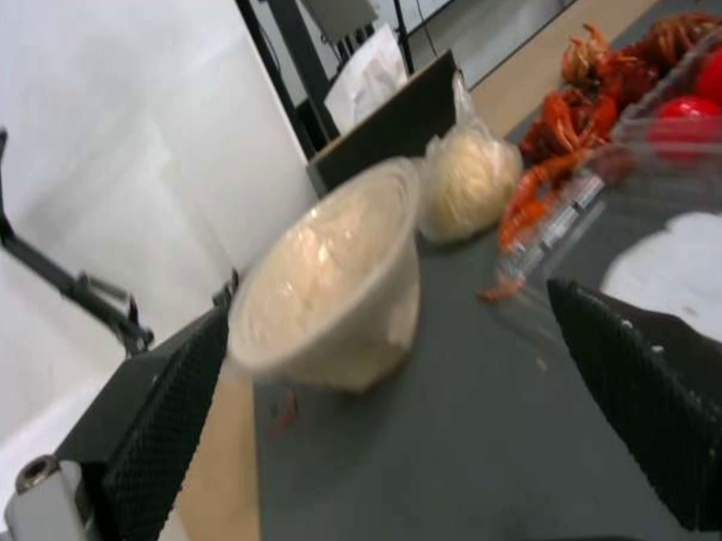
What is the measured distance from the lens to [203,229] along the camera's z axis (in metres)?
0.567

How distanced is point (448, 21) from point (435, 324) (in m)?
2.866

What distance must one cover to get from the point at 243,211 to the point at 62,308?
27.6 centimetres

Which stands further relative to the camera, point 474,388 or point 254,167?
point 254,167

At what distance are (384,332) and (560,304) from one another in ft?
0.385

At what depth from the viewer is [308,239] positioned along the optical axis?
34.4cm

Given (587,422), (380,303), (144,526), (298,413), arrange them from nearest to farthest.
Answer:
(144,526), (587,422), (380,303), (298,413)

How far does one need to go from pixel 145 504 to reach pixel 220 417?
11.53 inches

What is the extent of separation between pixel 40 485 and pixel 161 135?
21.04 inches

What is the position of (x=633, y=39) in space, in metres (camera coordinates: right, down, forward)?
(0.287, -0.183, 0.410)

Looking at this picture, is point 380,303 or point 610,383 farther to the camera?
point 380,303

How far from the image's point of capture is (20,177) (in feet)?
1.638

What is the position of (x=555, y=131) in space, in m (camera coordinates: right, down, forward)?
(0.151, -0.081, 0.302)

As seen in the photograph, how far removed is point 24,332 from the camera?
52.5 cm

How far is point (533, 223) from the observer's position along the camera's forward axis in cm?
25.2

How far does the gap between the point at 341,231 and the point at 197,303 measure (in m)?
0.351

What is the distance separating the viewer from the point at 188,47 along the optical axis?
1.718 feet

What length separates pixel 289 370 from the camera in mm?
198

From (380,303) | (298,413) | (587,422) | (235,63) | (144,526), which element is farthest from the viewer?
(235,63)

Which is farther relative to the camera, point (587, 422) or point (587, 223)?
point (587, 223)

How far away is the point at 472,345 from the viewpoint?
22.9 centimetres

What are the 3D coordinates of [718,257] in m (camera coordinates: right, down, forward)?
(0.157, -0.004, 0.171)

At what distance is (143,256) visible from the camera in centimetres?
55.7
